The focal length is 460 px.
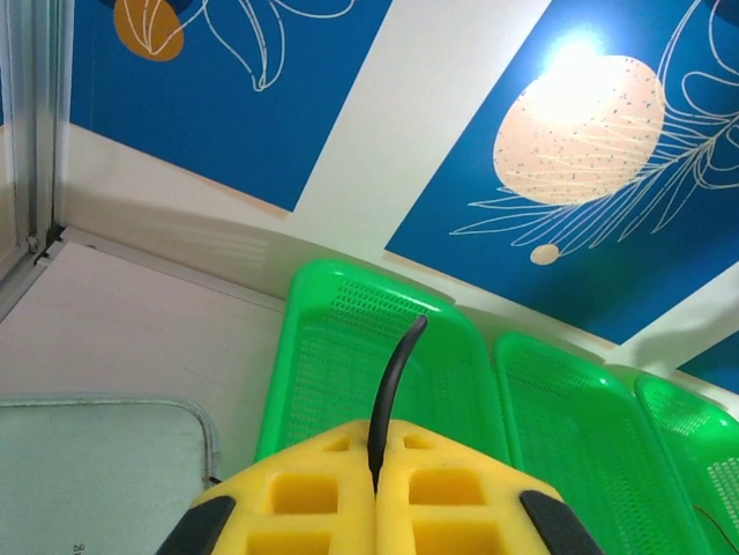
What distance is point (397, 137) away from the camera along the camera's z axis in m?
0.479

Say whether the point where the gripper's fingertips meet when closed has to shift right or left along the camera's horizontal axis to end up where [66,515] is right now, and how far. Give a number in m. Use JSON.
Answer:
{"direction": "left", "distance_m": 0.198}

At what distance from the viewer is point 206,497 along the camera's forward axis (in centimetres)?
6.5

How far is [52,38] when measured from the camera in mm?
407

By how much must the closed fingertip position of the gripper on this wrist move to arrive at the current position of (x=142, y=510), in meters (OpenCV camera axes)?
(-0.159, 0.126, 0.217)

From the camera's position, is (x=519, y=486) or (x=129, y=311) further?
(x=129, y=311)

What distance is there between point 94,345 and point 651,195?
632 millimetres

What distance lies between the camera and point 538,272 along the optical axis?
0.603 meters

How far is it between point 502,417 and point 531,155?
299 millimetres

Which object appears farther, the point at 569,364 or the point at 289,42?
the point at 569,364

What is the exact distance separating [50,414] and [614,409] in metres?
0.703

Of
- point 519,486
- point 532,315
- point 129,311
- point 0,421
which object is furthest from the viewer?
point 532,315

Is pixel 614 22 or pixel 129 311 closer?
pixel 614 22

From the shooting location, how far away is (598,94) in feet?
1.458

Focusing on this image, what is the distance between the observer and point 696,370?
2.421 ft

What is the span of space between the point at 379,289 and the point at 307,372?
0.450ft

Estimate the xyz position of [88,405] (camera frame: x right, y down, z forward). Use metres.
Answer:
(-0.211, 0.096, 0.336)

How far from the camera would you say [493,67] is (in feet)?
1.409

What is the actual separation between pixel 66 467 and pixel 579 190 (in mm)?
544

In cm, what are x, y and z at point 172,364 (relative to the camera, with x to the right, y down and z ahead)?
(-21.2, 9.4, 48.6)

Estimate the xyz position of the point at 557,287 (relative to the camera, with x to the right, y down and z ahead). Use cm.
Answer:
(25.6, 1.4, 62.1)

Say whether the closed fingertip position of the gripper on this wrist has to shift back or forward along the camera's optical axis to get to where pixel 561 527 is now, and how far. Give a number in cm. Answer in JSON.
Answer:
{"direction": "back", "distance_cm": 3.7}

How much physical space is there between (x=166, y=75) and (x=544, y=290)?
52.4 centimetres

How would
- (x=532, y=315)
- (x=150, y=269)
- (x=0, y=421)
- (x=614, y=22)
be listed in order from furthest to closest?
1. (x=532, y=315)
2. (x=150, y=269)
3. (x=614, y=22)
4. (x=0, y=421)

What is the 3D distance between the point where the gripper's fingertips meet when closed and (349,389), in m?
0.484

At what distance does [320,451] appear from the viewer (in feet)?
0.255

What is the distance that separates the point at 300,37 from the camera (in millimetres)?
414
